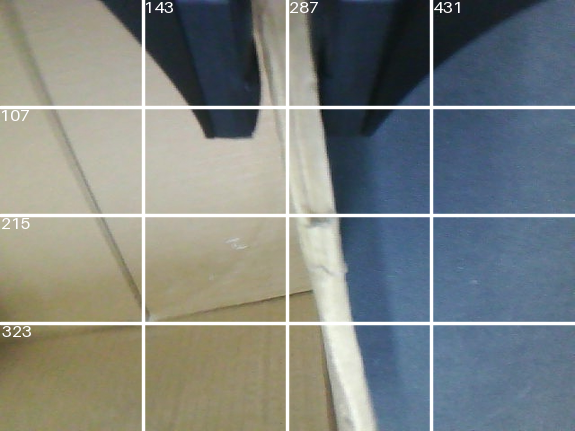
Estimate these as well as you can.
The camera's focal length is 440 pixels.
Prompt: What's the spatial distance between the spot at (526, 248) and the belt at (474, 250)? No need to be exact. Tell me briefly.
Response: 4 cm or so.

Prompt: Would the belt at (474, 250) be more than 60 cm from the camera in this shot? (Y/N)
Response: N

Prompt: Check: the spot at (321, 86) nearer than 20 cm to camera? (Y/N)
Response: Y

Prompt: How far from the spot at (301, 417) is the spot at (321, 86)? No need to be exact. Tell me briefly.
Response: Best guess: 20 cm.

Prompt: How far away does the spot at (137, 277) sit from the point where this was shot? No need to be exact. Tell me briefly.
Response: Depth: 34 cm.

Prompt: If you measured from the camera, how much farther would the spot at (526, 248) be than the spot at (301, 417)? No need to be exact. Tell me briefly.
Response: Looks like 12 cm.

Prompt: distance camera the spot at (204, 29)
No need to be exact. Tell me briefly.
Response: Approximately 7 cm.

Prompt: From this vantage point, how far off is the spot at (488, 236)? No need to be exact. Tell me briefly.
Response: The spot at (488, 236) sits about 35 cm away.

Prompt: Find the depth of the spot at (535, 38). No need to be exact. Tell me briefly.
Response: Somewhere near 28 cm.

